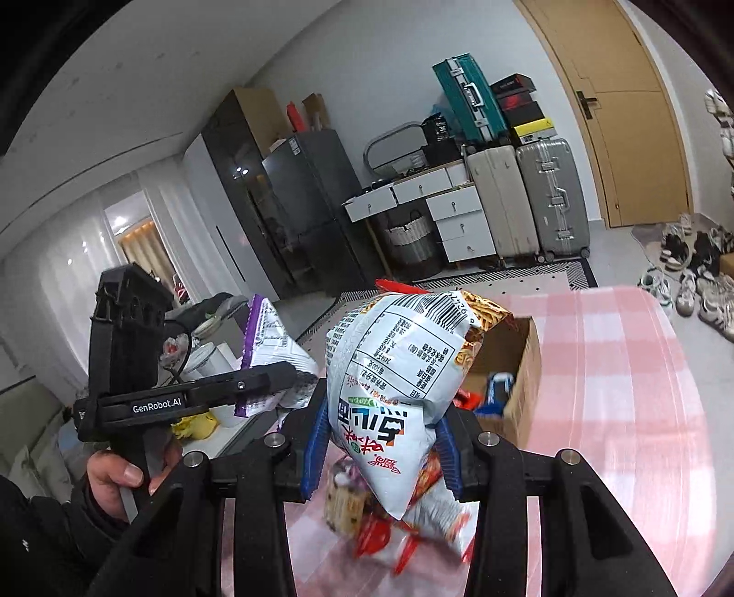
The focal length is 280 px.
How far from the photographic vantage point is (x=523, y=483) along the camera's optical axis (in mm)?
58

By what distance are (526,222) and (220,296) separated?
225.9 cm

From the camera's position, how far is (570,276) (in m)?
1.39

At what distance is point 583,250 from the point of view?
1.46 m

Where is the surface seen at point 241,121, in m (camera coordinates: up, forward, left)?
(1.858, 1.951, 1.320)

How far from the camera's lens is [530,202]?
59.68 inches

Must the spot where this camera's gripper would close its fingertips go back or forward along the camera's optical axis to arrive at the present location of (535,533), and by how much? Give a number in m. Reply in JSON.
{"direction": "forward", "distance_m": 0.058}

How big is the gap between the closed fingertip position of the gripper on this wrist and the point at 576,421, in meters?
0.30

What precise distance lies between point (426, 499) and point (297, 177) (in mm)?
2375

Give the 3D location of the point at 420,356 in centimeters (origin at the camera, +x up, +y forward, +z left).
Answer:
(-1.3, 9.3, -1.3)

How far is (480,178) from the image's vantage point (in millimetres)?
1580

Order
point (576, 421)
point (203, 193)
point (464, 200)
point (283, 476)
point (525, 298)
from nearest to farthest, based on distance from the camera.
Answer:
point (283, 476)
point (576, 421)
point (525, 298)
point (464, 200)
point (203, 193)

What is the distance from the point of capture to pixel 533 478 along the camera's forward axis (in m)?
0.07

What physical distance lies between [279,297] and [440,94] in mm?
2704

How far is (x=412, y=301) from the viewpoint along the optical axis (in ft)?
0.34

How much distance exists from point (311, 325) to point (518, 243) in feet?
5.71

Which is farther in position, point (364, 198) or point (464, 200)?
point (364, 198)

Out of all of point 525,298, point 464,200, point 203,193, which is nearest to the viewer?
point 525,298

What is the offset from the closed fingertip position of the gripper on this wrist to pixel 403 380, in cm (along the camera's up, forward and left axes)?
(1.6, -3.7, -0.7)

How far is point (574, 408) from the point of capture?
0.29m

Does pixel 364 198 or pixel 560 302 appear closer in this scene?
pixel 560 302

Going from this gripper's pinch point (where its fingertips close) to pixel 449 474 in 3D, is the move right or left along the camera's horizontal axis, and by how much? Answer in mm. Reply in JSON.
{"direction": "right", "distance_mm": 21}

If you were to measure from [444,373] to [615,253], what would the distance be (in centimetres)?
202.5

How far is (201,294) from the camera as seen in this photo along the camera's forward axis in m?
3.06

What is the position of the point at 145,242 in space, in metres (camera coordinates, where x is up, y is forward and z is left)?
(1.254, 3.358, 3.913)

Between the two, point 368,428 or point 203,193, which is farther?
point 203,193

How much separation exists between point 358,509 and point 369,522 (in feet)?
0.07
